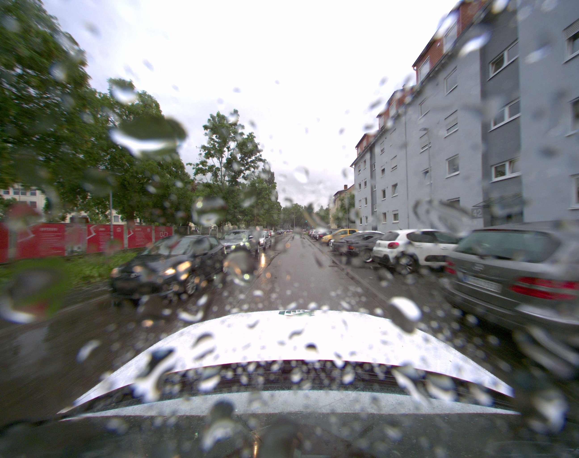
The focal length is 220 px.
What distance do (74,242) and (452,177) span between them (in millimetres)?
21496

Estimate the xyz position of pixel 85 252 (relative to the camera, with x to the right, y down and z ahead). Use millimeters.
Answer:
(-10238, 1203, 10669)

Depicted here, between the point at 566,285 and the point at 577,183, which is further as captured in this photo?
the point at 577,183

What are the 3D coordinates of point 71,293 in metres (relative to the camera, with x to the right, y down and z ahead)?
(-5.77, 1.69, 5.63)

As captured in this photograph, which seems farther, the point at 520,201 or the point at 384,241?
the point at 520,201

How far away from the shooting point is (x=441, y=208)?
606 inches

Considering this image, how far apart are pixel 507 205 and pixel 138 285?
1561cm

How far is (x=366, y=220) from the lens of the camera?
3256 centimetres

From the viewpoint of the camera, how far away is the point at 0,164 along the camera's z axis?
6.82 metres

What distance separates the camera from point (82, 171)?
11.3 metres

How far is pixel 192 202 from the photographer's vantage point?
1919 cm

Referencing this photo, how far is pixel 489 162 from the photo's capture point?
1180 cm

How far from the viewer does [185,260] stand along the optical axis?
4928 millimetres

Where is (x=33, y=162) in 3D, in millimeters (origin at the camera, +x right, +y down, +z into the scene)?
(-9950, -2474, 8296)

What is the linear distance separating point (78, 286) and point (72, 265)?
1.56 meters

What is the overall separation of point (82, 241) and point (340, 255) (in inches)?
516

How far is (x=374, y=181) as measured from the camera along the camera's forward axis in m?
29.2

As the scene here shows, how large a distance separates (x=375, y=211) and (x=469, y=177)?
1640 cm

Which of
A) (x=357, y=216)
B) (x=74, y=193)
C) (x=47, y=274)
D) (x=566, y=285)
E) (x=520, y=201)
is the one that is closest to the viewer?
(x=566, y=285)

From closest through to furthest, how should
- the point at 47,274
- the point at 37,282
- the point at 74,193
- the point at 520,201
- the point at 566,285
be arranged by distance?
the point at 566,285, the point at 37,282, the point at 47,274, the point at 520,201, the point at 74,193

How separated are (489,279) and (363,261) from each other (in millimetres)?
7284

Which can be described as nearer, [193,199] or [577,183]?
[577,183]

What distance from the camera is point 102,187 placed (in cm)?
1831
